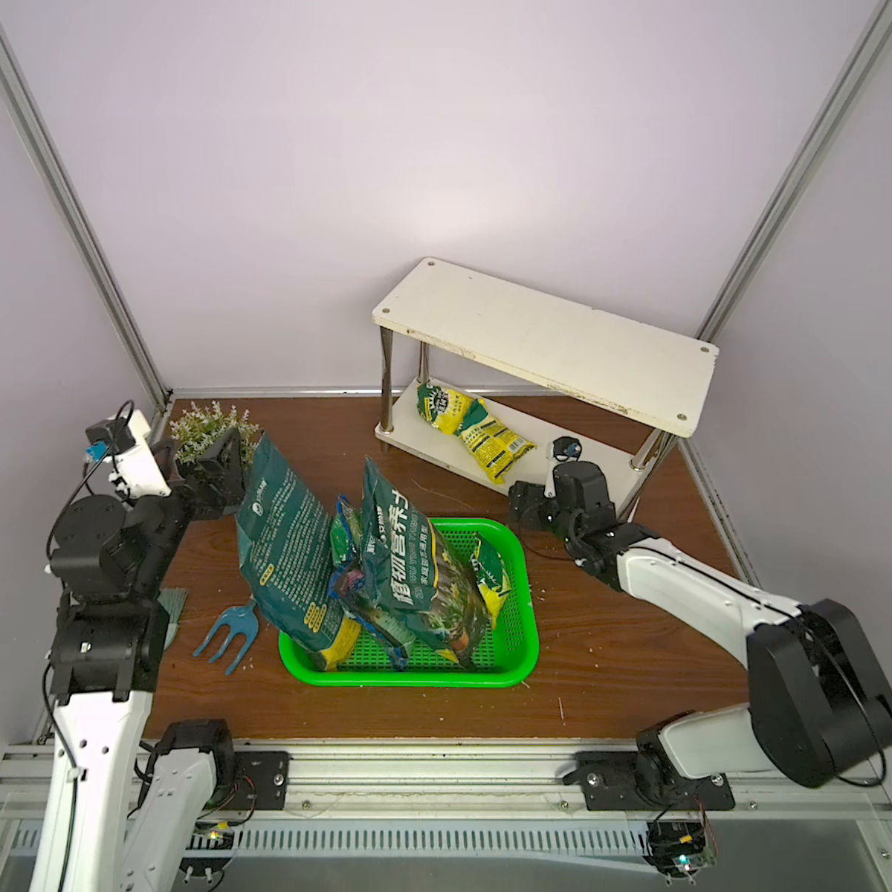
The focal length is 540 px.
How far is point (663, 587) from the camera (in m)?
0.568
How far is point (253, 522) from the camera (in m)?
0.673
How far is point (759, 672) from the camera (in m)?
0.449
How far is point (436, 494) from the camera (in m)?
1.054
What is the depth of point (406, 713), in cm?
80.7
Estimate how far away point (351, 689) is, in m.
0.835
